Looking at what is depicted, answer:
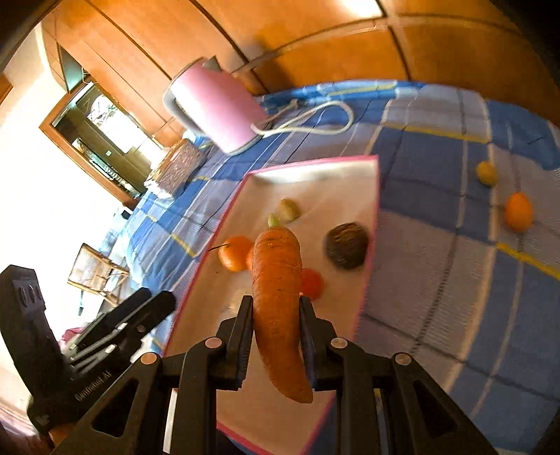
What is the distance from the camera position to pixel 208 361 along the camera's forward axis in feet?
0.216

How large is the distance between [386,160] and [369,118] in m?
0.112

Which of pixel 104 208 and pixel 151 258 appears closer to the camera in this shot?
pixel 151 258

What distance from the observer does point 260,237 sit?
0.423 ft

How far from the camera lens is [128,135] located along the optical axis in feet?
9.369

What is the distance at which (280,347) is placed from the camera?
9.3 centimetres

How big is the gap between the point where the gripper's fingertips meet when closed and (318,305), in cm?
6.7

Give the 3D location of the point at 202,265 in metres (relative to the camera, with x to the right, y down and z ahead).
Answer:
(-0.090, 0.026, 0.254)

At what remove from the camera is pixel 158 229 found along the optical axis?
1.660 feet

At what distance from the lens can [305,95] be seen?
16.83 inches

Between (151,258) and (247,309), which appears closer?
(247,309)

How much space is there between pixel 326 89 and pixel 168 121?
923mm

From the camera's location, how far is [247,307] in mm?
103

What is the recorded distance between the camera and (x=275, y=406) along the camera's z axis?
0.486ft

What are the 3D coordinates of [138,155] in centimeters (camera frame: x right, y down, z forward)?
(-258.9, -167.7, 323.7)

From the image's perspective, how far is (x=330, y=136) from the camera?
12.24 inches

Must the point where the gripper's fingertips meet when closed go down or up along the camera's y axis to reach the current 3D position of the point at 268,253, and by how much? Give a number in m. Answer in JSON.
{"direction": "up", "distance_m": 0.031}

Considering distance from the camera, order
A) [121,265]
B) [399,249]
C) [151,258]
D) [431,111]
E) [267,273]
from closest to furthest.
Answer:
1. [267,273]
2. [399,249]
3. [431,111]
4. [151,258]
5. [121,265]

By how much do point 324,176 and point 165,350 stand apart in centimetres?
28.9

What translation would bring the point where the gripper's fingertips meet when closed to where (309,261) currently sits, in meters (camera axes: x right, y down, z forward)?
(0.033, -0.019, 0.082)

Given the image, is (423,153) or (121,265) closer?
(423,153)

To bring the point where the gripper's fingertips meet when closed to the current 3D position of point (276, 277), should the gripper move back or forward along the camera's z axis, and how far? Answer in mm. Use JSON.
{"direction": "back", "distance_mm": 18}

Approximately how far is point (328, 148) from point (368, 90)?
0.202 m

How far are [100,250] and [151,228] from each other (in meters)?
2.266

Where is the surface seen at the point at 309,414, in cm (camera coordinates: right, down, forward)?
(2.8, 13.7, 13.1)

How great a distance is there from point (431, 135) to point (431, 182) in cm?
9.4

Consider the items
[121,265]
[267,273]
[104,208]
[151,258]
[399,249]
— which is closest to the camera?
[267,273]
